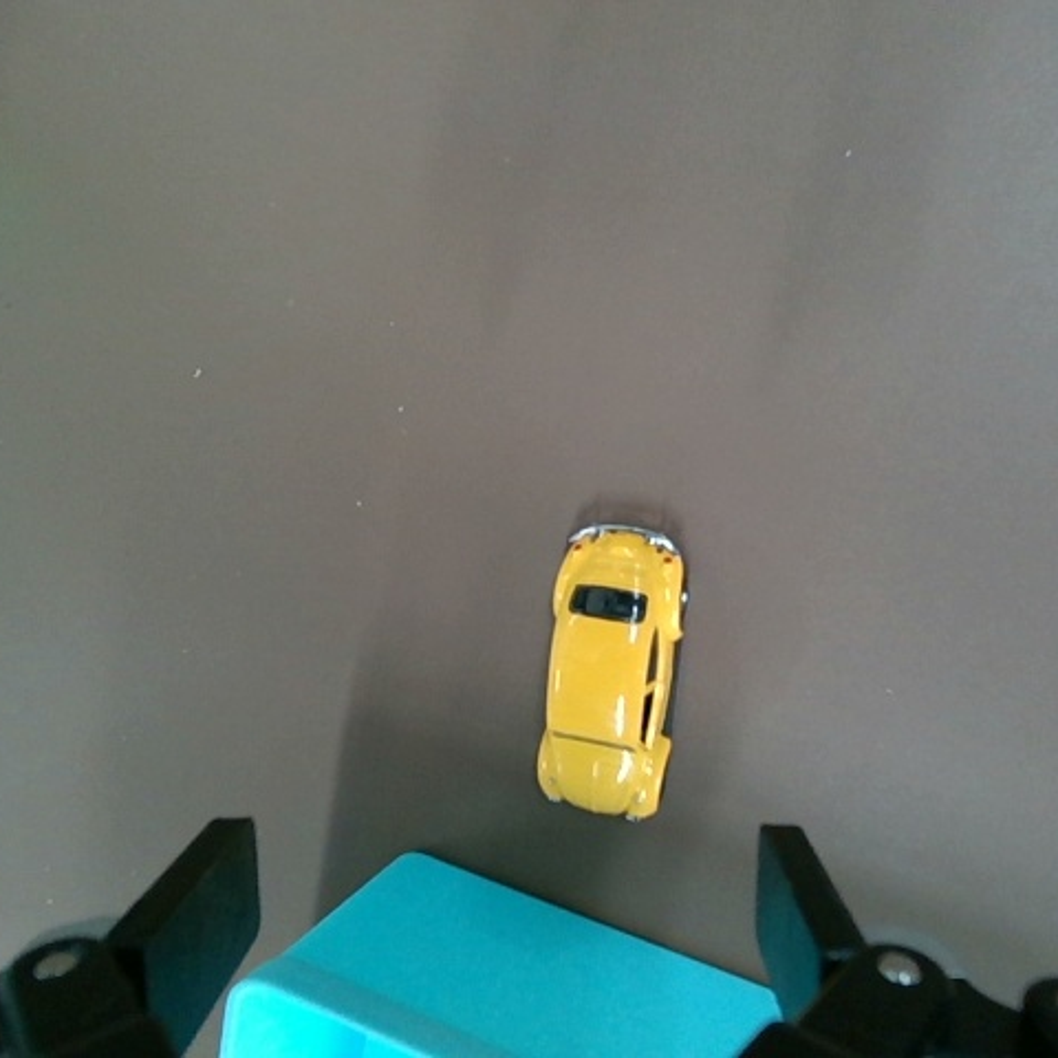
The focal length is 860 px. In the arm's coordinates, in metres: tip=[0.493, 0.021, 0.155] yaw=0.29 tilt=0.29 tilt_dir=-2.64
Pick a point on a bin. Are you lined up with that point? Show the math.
Bin: pixel (501, 970)
Spot straight below the gripper: (644, 643)
Error right in the picture ≈ -0.046 m
Error up in the picture ≈ -0.115 m
Picture right, in the arm's axes = (cos(yaw), sin(yaw)) = (cos(0.29), sin(0.29)) = (0.958, 0.286)
Picture up, in the arm's axes = (-sin(yaw), cos(yaw)) = (-0.286, 0.958)
Move = error right × picture right + error up × picture up = -0.046 × (0.958, 0.286) + (-0.115) × (-0.286, 0.958) = (-0.011, -0.123) m
Goal = tip + move = (0.493, 0.021) + (-0.011, -0.123) = (0.482, -0.102) m
Distance to move = √((-0.011)² + (-0.123)²) = 0.123 m
Lined up (within 0.02 m)? 0.123 ≥ 0.02, so no
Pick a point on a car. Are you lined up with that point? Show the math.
Car: pixel (613, 671)
Spot straight below the gripper: (644, 643)
Error right in the picture ≈ -0.010 m
Error up in the picture ≈ -0.009 m
Picture right, in the arm's axes = (cos(yaw), sin(yaw)) = (cos(0.29), sin(0.29)) = (0.958, 0.286)
Picture up, in the arm's axes = (-sin(yaw), cos(yaw)) = (-0.286, 0.958)
Move = error right × picture right + error up × picture up = -0.010 × (0.958, 0.286) + (-0.009) × (-0.286, 0.958) = (-0.007, -0.011) m
Goal = tip + move = (0.493, 0.021) + (-0.007, -0.011) = (0.486, 0.010) m
Distance to move = √((-0.007)² + (-0.011)²) = 0.013 m
Lined up (within 0.02 m)? 0.013 < 0.02, so yes
